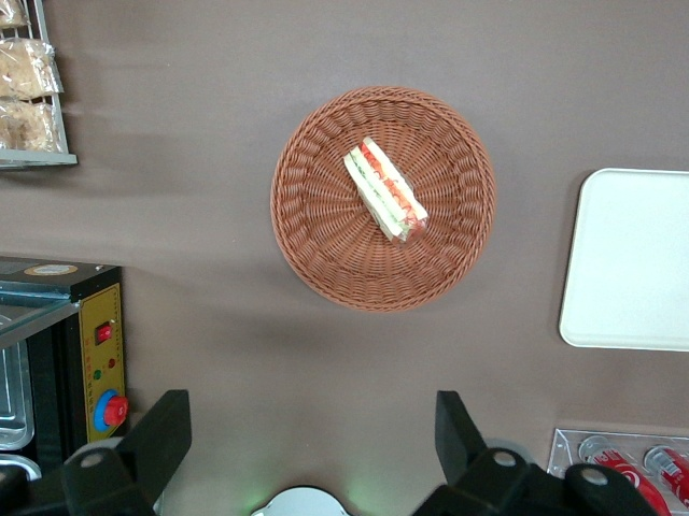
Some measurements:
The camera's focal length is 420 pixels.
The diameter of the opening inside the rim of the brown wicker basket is 27.4 cm.
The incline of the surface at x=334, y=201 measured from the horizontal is 1 deg.
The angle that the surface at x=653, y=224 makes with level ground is 0 deg.
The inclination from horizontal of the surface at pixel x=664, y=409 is 0 deg.
